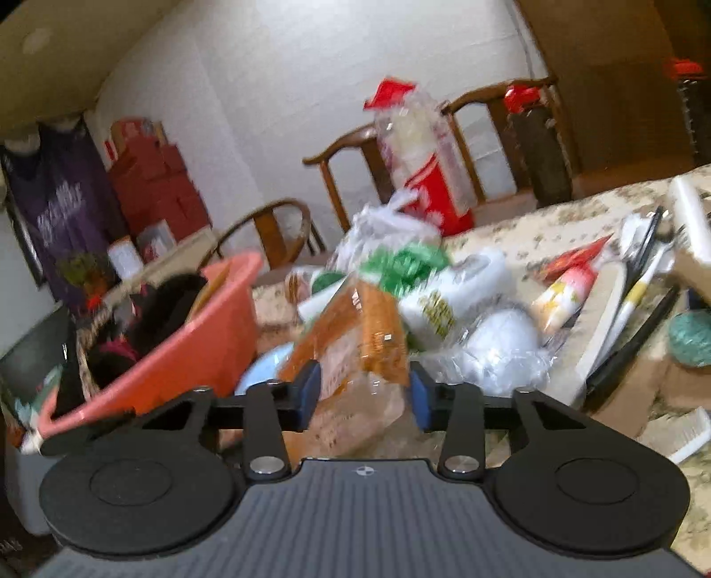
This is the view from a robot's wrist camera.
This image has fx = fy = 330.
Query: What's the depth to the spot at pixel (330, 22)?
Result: 41.6 inches from the camera.
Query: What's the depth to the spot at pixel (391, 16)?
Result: 40.2 inches from the camera.
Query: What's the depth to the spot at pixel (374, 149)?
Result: 38.2 inches from the camera.
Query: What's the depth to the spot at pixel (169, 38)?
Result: 46.5 inches from the camera.
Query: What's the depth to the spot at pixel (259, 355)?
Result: 14.9 inches from the camera.
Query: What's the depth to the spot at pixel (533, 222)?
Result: 15.2 inches from the camera.
